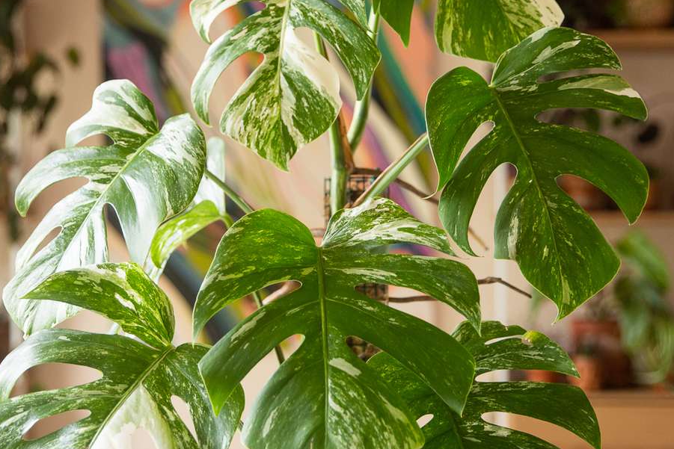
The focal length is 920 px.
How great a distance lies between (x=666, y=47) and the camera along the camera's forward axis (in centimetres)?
282

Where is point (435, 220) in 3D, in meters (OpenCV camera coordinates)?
(0.32, -0.01, 2.95)

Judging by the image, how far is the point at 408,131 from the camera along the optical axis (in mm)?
2965

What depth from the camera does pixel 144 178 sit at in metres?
0.87

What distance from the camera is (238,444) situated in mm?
2816

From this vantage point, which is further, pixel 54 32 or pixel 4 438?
pixel 54 32

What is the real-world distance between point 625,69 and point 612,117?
0.68 ft

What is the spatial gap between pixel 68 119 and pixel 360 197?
2.16 m

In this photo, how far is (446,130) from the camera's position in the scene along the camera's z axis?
85 cm

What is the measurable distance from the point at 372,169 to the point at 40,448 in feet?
1.53

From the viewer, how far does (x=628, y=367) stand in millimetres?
2744

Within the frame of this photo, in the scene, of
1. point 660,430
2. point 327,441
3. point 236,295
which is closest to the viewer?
point 327,441

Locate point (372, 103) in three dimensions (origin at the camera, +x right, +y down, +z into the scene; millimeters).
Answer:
(116, -394, 2969)

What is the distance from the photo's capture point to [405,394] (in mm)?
851

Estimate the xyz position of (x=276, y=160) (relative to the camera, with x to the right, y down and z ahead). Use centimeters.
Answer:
(-5, -5, 76)

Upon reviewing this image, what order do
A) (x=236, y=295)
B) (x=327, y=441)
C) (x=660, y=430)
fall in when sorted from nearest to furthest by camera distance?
(x=327, y=441) → (x=236, y=295) → (x=660, y=430)

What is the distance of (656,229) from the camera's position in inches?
116

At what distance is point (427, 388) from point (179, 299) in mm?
2160

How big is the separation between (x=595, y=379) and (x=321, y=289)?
6.84 ft

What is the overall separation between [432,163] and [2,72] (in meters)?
1.36

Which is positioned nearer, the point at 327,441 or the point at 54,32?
the point at 327,441

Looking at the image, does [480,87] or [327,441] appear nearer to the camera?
[327,441]

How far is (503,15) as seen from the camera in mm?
965
